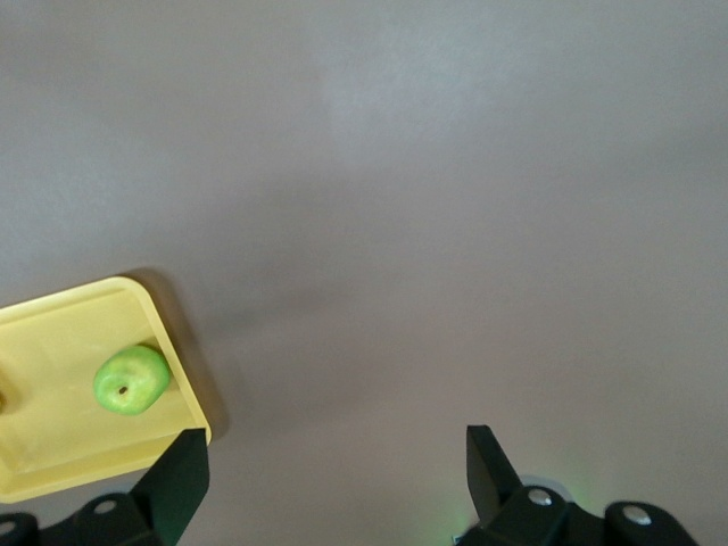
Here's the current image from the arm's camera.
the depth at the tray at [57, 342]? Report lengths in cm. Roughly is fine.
56 centimetres
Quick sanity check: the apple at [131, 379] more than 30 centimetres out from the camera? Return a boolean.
true
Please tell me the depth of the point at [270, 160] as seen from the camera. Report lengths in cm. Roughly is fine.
51 centimetres
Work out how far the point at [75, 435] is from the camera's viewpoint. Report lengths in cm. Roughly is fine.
61 centimetres
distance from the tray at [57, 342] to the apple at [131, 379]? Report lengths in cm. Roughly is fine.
14 centimetres
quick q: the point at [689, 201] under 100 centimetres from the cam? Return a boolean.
true
